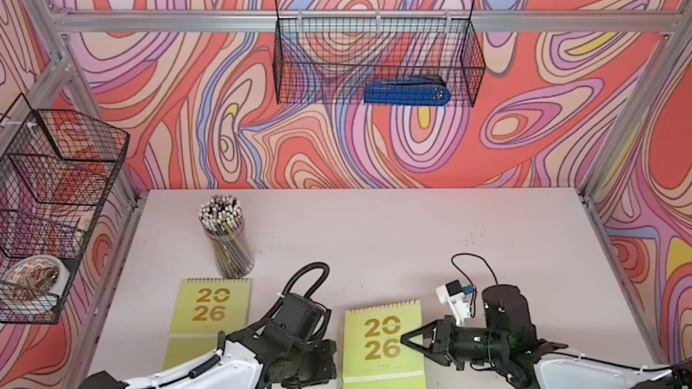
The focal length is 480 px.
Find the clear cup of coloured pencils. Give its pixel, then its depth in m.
(221, 219), 0.928 m
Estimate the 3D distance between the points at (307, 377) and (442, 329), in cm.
23.9
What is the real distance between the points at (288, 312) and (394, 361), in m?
0.24
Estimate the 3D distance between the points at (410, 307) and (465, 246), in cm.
31.5
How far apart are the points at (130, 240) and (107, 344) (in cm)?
27.6
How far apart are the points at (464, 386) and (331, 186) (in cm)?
60.6
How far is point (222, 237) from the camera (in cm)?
95.7
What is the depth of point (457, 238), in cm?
113.9
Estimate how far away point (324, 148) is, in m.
1.17
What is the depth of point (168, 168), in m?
1.21
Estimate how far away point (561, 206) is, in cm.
121.4
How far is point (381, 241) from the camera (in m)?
1.13
